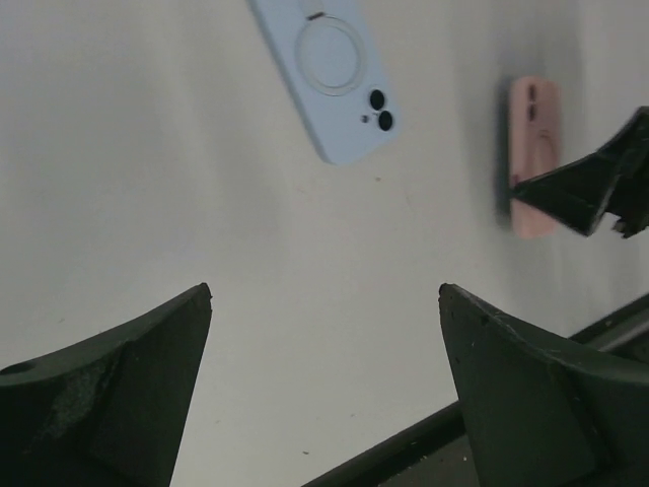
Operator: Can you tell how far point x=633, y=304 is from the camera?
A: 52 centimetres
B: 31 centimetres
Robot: A
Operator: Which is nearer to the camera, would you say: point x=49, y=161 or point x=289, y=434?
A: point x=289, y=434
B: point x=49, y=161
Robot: B
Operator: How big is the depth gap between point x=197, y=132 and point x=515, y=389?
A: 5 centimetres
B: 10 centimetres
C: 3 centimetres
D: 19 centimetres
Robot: D
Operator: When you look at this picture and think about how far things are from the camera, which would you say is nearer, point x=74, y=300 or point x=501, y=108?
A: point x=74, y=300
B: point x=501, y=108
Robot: A
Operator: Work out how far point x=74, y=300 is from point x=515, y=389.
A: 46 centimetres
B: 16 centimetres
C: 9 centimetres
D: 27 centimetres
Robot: D
